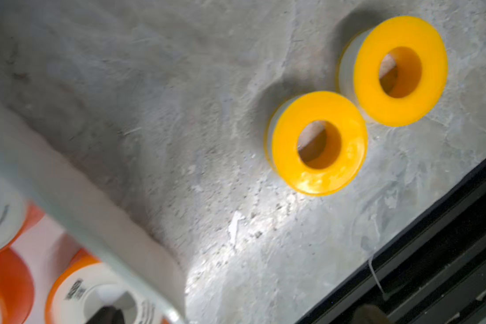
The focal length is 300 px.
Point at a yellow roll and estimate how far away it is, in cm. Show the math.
Position in the image: (406, 38)
Opposite edges: (360, 33), (433, 106)
Apparent size = √((433 − 360)² + (106 − 33)²) = 103 px
Real size ≈ 6.0 cm
Depth = focal length × real size / apparent size = 300 × 6.0 / 103 = 17.5 cm
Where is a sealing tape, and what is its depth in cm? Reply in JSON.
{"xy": [89, 288], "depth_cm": 17.4}
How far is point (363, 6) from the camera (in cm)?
18.2
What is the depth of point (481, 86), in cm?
20.1
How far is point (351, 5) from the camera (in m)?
0.182
